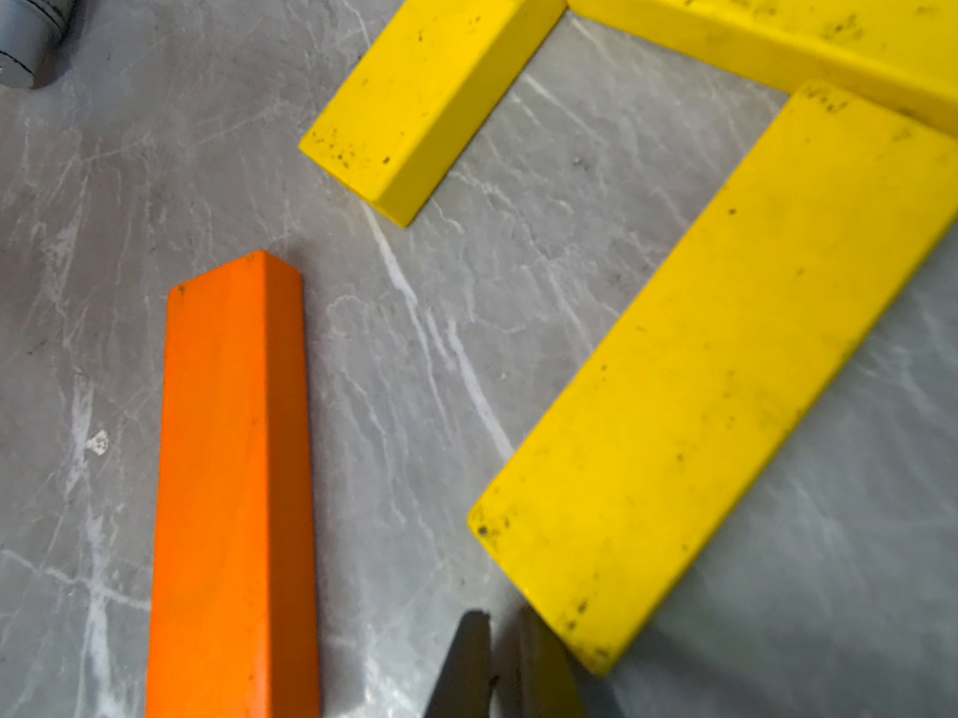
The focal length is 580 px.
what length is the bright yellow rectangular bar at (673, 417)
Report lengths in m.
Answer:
Approx. 0.094 m.
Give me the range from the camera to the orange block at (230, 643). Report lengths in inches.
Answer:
Approx. 4.1 in.
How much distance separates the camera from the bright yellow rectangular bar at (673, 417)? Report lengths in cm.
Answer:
Approx. 9.1 cm.
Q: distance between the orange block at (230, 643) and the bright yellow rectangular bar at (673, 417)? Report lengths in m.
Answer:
Approx. 0.087 m.
